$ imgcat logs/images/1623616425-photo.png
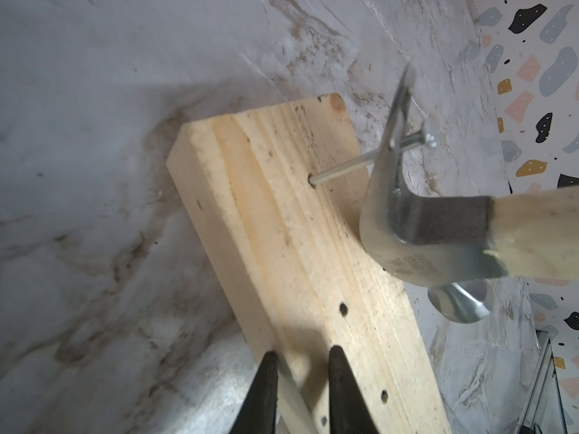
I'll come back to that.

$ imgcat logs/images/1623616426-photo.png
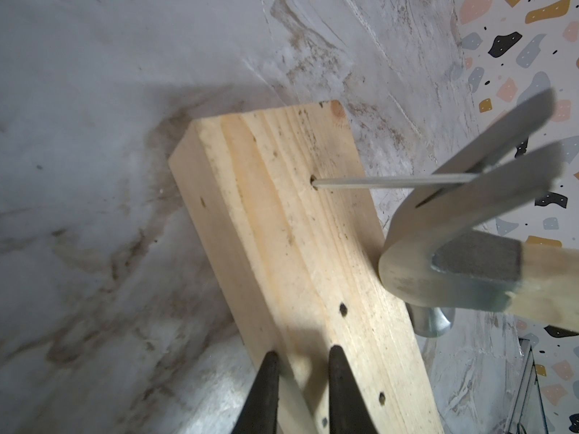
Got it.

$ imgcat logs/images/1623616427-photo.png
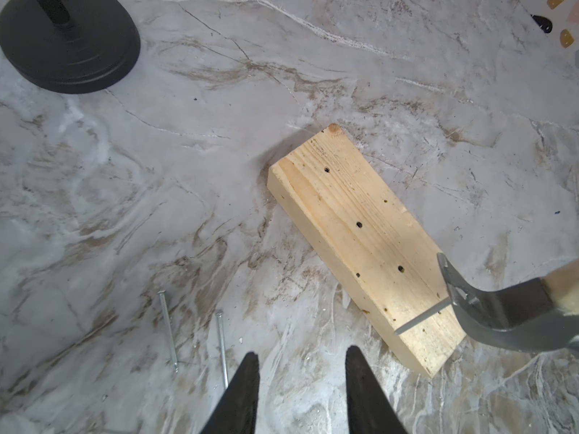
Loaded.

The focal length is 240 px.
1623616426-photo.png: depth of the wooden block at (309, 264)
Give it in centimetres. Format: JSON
{"answer_cm": 9.3}
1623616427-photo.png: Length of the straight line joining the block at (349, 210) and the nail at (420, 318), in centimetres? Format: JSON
{"answer_cm": 9.8}
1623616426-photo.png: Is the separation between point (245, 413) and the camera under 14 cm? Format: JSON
{"answer": true}
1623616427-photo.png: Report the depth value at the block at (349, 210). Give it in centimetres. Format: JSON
{"answer_cm": 20.4}
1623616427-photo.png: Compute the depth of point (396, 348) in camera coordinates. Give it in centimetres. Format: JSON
{"answer_cm": 20.1}
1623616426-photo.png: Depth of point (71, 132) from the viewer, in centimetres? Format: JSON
{"answer_cm": 8.7}
